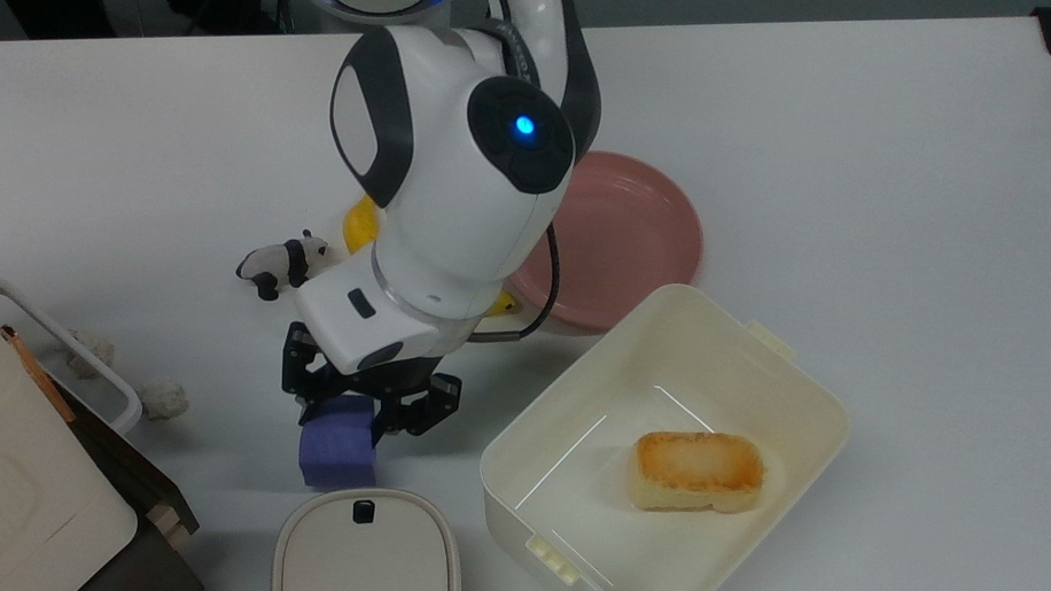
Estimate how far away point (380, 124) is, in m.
0.599
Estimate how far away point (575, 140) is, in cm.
67.2
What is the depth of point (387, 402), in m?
0.775
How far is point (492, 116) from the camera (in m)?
0.555
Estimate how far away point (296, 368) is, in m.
0.764
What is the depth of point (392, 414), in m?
0.790
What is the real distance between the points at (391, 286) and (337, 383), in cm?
14.5
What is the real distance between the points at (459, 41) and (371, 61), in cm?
5.8
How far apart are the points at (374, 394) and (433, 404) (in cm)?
4.5
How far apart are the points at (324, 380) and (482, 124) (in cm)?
29.0
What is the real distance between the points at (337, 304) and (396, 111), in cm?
12.4
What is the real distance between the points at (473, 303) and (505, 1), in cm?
21.4
